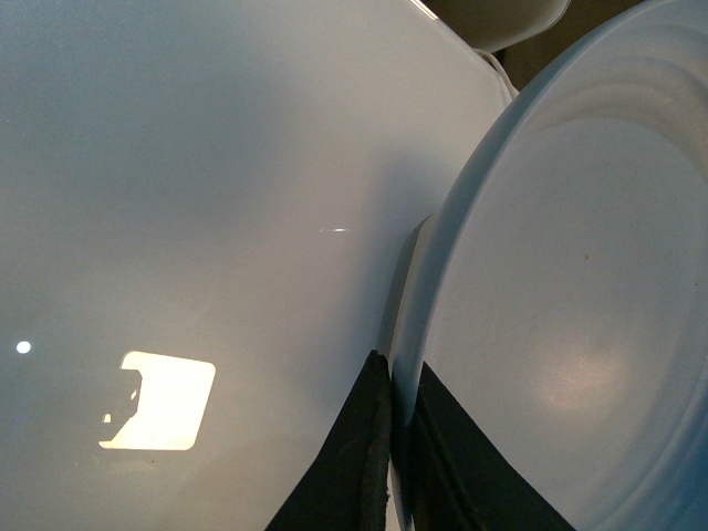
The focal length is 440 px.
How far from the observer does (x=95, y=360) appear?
314 millimetres

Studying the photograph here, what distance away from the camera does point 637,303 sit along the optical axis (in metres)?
0.157

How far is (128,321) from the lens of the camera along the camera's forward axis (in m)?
0.328

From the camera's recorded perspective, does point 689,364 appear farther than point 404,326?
Yes

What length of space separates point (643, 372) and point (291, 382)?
302 millimetres

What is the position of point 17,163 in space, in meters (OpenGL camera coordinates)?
(-0.221, 0.071, -0.287)

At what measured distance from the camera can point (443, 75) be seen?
0.530 meters

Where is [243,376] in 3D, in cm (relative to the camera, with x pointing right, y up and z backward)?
(-9.5, -9.1, -38.2)

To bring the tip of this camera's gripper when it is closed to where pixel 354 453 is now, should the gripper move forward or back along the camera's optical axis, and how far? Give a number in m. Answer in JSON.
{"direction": "back", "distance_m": 0.032}

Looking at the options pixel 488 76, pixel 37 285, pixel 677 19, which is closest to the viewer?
pixel 677 19

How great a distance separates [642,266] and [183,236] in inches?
12.26

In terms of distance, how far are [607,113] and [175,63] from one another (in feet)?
1.083

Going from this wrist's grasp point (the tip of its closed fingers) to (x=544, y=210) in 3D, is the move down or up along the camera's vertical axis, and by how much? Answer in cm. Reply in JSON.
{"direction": "up", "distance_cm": 3.9}

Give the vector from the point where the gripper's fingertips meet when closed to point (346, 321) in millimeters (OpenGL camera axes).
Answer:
(-16, -29, -345)

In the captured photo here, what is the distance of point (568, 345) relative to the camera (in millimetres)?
142

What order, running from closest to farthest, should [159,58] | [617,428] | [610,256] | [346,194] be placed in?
1. [610,256]
2. [617,428]
3. [159,58]
4. [346,194]

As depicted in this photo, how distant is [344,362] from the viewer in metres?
0.446

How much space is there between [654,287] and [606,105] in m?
0.072

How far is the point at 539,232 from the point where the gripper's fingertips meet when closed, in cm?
6.2

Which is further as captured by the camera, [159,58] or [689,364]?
[159,58]

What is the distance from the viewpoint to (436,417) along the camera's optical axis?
0.078m

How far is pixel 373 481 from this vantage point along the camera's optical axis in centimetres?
6.4

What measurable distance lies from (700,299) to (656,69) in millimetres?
97

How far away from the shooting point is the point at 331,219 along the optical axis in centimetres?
43.6

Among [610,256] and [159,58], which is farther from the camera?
[159,58]

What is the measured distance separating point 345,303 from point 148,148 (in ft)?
0.734

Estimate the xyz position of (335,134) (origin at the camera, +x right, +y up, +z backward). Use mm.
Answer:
(-18, 137, -440)
